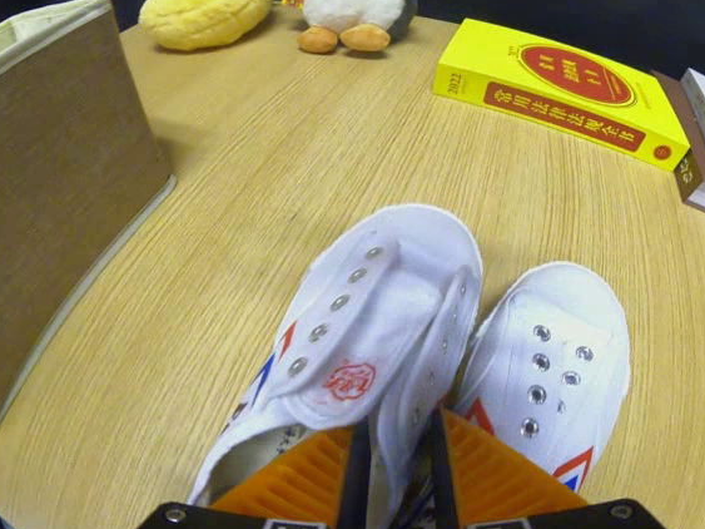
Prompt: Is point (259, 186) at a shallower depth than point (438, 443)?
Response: no

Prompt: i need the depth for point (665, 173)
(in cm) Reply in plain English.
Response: The camera sees point (665, 173) at a depth of 30.1 cm.

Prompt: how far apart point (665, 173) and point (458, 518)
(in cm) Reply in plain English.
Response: From point (665, 173) to point (458, 518) it is 39.1 cm.

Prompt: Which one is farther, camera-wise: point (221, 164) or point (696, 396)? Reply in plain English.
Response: Looking at point (221, 164) and point (696, 396), the one further back is point (221, 164).

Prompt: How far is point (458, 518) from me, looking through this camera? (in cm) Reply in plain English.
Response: Relative to the camera, point (458, 518) sits at a depth of 7.7 cm.

